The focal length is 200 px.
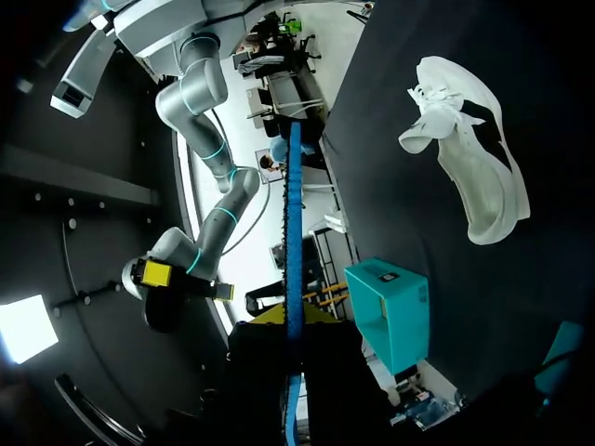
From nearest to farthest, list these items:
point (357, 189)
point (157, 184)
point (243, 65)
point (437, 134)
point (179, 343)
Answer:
point (437, 134), point (357, 189), point (243, 65), point (179, 343), point (157, 184)

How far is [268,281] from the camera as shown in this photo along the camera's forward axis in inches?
127.57

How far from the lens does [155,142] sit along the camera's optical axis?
9.068 feet

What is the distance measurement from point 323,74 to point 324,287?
10.244 feet

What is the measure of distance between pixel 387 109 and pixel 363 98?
0.400 feet

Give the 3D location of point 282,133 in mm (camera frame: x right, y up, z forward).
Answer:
(-153, 1041, 1983)

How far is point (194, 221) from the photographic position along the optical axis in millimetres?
2906

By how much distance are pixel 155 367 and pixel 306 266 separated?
8.937 feet

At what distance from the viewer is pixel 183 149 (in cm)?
288.7

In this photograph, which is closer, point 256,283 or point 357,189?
point 357,189

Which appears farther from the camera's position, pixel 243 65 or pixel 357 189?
pixel 243 65

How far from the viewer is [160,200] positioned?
8.794 feet

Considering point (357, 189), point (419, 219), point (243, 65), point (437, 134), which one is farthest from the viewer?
point (243, 65)

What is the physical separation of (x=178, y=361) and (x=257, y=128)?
4.17 metres

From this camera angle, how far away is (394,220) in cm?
54.1

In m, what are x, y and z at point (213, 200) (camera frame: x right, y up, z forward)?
(-1.438, 0.482, 3.186)

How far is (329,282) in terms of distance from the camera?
116.38 inches

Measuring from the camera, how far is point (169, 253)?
382 mm

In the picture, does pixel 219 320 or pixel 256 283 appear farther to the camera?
pixel 256 283

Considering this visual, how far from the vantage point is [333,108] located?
0.70m

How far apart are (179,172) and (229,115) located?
4.632 feet

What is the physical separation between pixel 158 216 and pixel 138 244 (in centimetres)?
66.2

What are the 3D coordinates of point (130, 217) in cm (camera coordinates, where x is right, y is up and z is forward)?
(-252.8, 15.4, 221.2)
